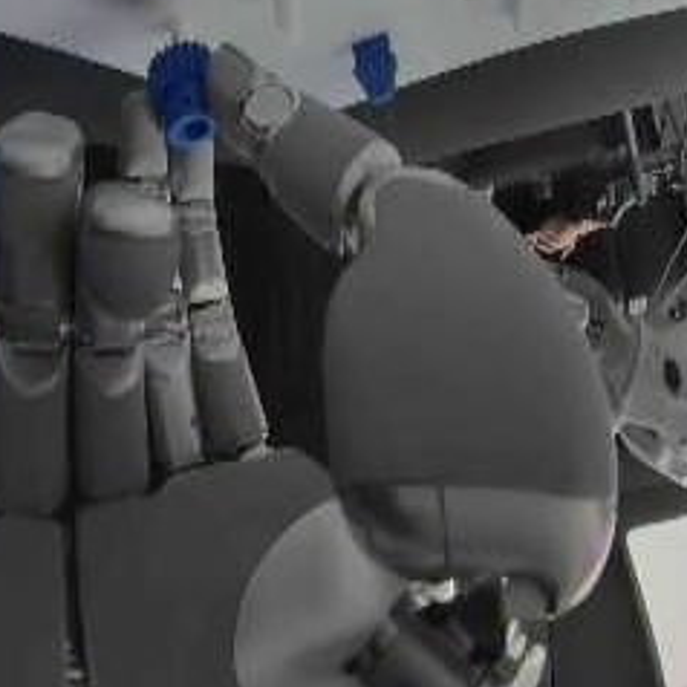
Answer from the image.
Point (287, 67) appears at a camera distance of 173 mm.
Point (67, 64) is at a depth of 114 mm.
Checking point (590, 10) against point (41, 12), the farther from the camera turns out to be point (590, 10).
Looking through the camera, point (76, 33) is about 93 mm away.
The scene depth at point (24, 47) is 92 mm.
Point (258, 333) is at a depth of 1020 mm.
Point (41, 12) and point (67, 64) are 44 mm apart.
